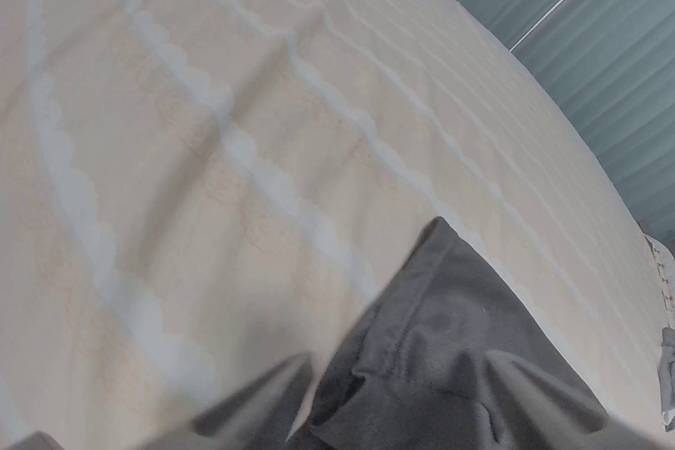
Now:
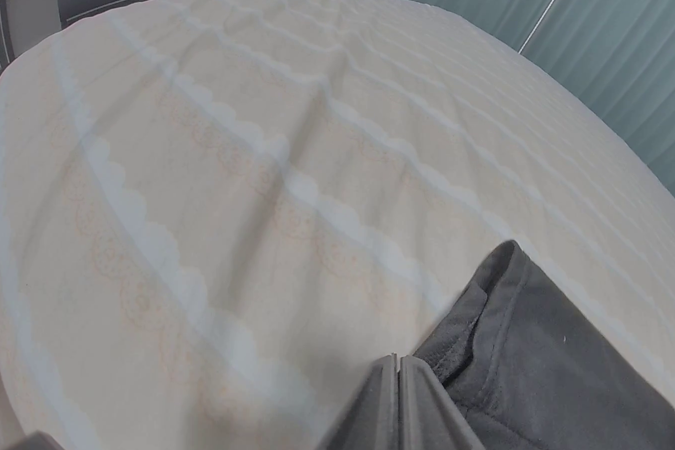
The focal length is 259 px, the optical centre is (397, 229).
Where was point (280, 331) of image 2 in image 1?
[188, 305]
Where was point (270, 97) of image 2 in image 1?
[228, 45]
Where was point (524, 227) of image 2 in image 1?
[477, 225]
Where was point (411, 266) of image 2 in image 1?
[345, 249]
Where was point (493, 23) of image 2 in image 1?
[490, 16]
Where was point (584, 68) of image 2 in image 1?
[570, 79]
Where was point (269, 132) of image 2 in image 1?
[216, 83]
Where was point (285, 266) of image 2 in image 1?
[204, 233]
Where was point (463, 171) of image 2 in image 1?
[422, 155]
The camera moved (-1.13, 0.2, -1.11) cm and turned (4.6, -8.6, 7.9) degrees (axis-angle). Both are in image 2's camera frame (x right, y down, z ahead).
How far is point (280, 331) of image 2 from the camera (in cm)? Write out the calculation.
Match in image 1: (188, 305)
Lens distortion: too large to triangulate
Estimated depth ≈ 9.3 cm
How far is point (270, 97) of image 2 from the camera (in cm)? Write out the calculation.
Match in image 1: (228, 45)
Lens distortion: too large to triangulate
Estimated depth ≈ 16.1 cm
